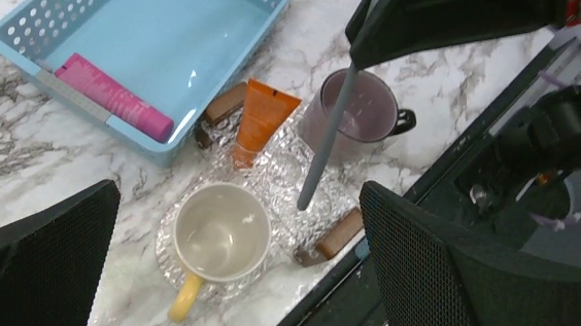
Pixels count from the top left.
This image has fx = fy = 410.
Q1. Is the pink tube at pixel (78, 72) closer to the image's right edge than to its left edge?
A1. no

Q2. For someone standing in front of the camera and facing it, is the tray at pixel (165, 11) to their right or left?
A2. right

